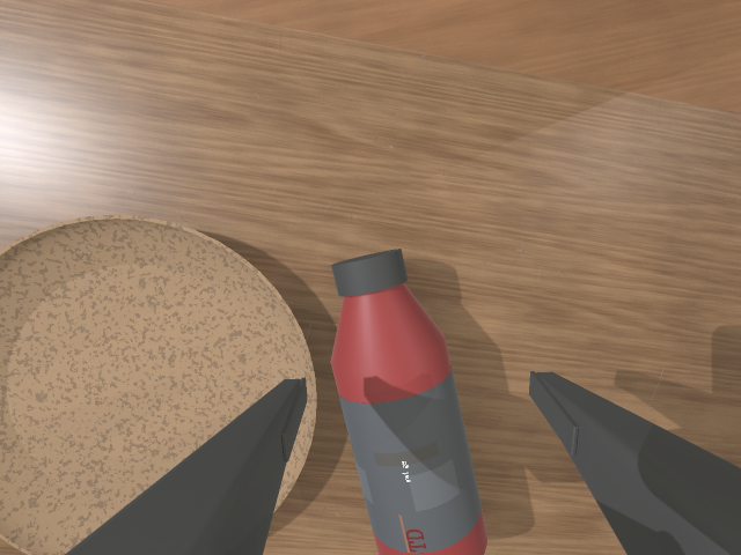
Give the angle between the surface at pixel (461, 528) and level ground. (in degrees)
27°
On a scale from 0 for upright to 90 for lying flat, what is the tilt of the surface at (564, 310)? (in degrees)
90°
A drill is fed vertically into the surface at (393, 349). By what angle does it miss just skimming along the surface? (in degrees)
65°
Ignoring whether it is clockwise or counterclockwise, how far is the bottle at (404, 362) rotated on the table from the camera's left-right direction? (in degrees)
77°
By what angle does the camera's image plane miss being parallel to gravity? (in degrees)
83°
